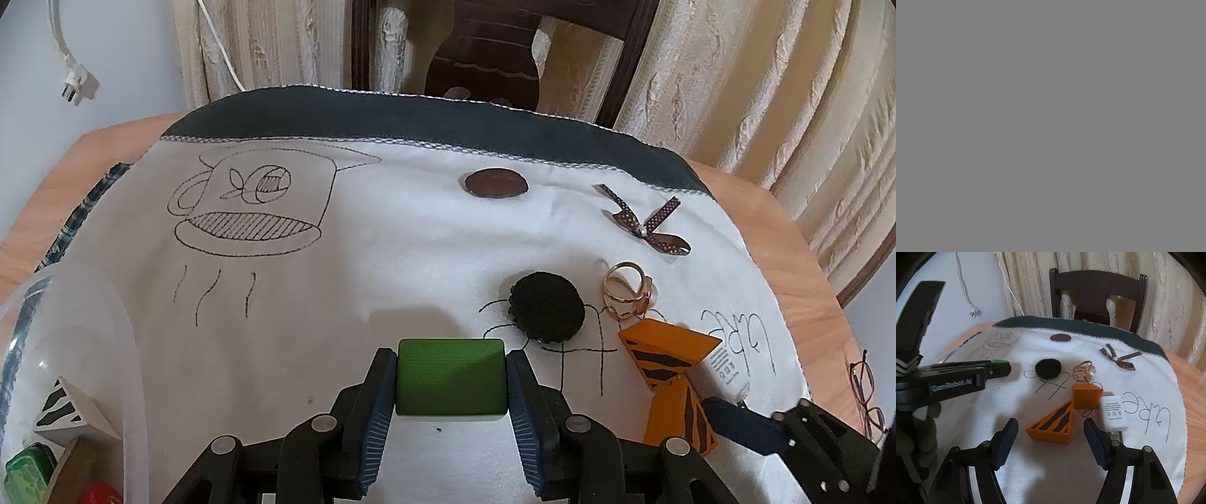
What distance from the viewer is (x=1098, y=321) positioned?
15.16 inches

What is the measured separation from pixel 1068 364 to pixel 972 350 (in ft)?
0.958

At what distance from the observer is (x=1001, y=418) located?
0.143m

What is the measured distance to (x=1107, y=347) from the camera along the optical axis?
0.724 feet

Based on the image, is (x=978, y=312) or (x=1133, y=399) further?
(x=978, y=312)

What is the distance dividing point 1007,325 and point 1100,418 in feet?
1.356

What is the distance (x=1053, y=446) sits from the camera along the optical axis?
116mm

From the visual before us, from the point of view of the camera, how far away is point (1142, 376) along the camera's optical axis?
0.163 meters

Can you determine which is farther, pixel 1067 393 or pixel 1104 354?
pixel 1104 354

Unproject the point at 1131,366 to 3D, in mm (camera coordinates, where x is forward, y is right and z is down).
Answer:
(173, 141, -39)

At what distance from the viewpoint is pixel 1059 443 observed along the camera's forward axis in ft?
0.384

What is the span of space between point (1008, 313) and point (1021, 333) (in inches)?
24.93

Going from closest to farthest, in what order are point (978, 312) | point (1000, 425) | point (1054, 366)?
point (1000, 425) < point (1054, 366) < point (978, 312)

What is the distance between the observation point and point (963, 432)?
0.425 ft

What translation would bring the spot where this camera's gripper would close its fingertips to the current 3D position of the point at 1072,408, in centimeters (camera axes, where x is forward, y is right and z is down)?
(-1.9, 1.8, -1.8)

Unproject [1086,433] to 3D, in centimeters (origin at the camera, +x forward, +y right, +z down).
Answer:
(10.2, 3.3, 4.1)

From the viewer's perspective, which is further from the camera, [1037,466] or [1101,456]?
[1037,466]

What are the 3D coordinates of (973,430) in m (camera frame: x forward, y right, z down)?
(0.132, -0.107, 0.057)

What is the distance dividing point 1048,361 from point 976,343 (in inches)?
11.27

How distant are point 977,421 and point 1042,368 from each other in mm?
128

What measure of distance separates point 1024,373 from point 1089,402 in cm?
11.6

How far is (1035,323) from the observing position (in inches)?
13.33

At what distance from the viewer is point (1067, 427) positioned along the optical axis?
0.318 feet

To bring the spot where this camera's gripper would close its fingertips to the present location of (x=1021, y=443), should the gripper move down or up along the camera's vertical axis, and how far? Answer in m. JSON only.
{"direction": "down", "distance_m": 0.025}

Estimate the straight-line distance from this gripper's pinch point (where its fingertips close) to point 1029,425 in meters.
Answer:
0.029

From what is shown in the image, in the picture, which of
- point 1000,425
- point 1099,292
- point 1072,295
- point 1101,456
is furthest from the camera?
point 1072,295

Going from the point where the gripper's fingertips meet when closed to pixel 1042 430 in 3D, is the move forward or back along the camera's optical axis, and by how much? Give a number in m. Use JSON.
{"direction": "back", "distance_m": 0.031}
